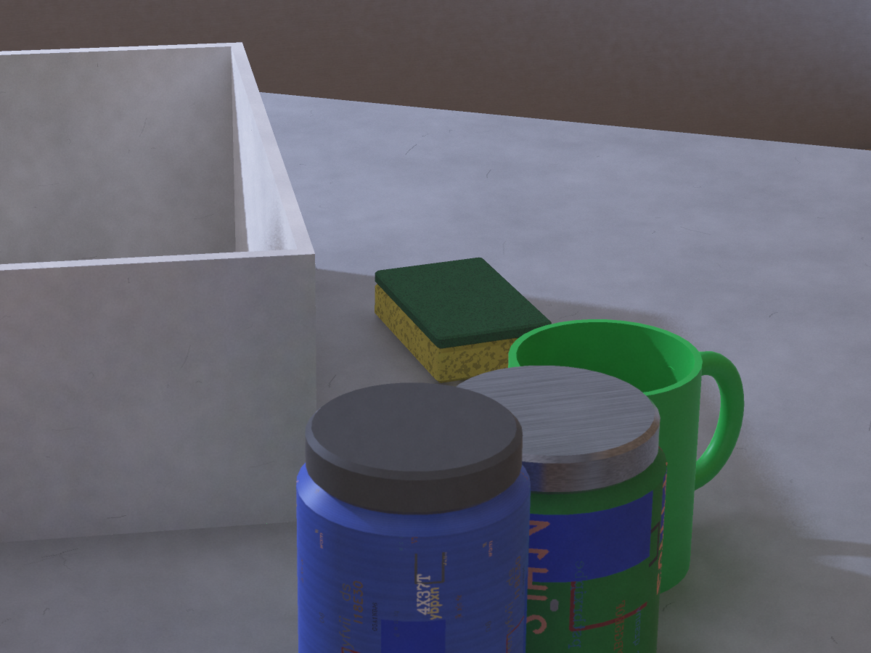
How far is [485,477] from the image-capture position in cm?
72.8

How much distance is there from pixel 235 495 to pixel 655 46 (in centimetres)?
325.8

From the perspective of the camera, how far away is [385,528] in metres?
0.725

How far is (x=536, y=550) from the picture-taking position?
0.816m

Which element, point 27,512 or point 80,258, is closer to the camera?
point 27,512

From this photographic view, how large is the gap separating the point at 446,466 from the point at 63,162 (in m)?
0.544

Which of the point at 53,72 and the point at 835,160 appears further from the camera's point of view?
the point at 835,160

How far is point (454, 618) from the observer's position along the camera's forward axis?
73.8 cm

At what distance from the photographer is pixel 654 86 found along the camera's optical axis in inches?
164.62

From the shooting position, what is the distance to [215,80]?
1212mm

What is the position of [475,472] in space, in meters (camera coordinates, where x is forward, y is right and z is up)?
(0.725, 0.012, -0.045)

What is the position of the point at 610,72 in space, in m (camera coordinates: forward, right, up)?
(4.143, 0.307, 0.447)

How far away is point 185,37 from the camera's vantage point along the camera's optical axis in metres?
3.875

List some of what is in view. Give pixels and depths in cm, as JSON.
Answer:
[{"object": "jar", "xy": [412, 524], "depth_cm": 72.5}]

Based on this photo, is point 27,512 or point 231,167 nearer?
point 27,512

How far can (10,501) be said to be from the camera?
0.961 meters

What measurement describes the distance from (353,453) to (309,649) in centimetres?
7.4

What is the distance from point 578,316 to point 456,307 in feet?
0.270
